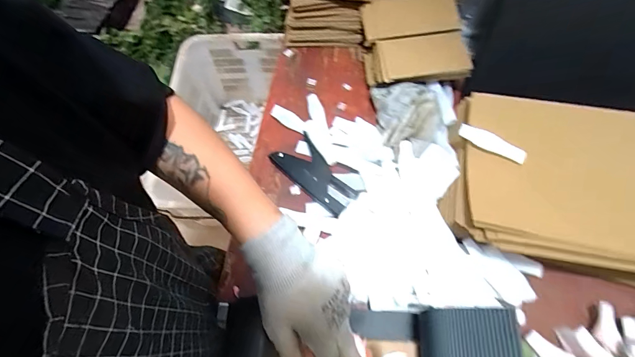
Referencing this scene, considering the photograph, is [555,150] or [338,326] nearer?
[338,326]

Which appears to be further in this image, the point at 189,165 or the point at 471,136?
the point at 471,136

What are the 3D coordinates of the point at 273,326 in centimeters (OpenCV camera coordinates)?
(-3.8, 12.9, 30.5)

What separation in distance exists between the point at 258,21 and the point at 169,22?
0.503 m

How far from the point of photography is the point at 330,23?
661 mm

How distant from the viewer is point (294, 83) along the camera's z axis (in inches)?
26.18

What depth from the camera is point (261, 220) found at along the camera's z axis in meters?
0.306

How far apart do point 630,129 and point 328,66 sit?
1.583ft

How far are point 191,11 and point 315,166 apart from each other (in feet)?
5.676

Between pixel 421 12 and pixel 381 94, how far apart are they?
175 mm

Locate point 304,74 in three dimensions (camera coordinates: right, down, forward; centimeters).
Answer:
(-2.4, -19.8, 67.1)

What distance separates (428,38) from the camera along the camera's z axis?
59.8 cm

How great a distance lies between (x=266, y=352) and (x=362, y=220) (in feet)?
0.777

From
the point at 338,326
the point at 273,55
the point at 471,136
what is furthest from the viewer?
the point at 273,55

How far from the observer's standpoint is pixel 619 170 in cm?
54.1

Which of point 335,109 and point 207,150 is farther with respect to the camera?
point 335,109

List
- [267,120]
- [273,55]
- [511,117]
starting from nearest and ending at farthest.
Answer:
1. [511,117]
2. [267,120]
3. [273,55]

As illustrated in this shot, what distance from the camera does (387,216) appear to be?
0.510m

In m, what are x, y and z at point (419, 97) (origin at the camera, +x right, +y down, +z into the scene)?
(0.164, -0.130, 0.564)

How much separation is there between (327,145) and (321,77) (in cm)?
15.9

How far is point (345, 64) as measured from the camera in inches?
26.57

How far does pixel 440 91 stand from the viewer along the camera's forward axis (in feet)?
1.918

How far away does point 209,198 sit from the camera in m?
0.324
